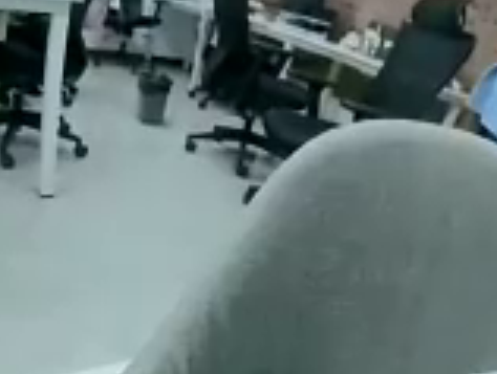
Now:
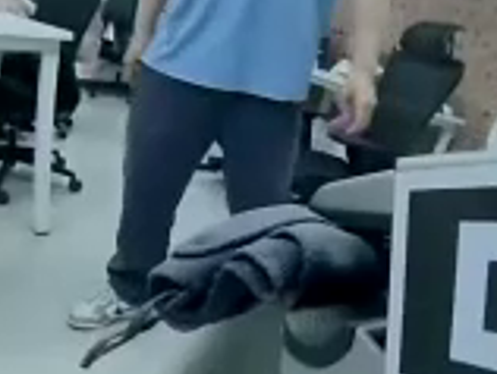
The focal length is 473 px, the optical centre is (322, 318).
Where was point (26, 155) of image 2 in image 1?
[32, 119]
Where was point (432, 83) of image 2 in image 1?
[442, 56]
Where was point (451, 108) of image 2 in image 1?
[459, 83]
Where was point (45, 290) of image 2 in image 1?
[50, 253]
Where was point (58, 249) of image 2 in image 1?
[63, 213]
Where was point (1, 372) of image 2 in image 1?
[6, 331]
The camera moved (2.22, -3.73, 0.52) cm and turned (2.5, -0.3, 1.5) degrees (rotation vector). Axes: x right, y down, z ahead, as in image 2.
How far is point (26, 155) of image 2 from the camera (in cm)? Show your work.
In image 1: (32, 119)
Lens distortion: too large to triangulate
Depth: about 190.3 cm
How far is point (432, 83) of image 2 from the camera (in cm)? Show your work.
In image 1: (442, 56)
Lens distortion: too large to triangulate
Depth: about 165.0 cm
